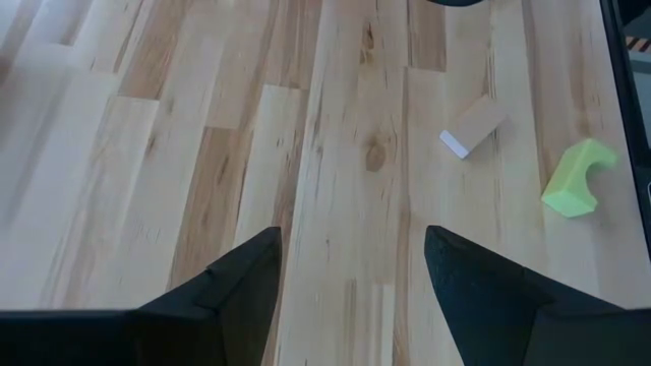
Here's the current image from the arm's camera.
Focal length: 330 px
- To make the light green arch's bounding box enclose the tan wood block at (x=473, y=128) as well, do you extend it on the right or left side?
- left
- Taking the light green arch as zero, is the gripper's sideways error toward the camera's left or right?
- left
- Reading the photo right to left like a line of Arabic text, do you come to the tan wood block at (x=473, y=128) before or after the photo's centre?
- before
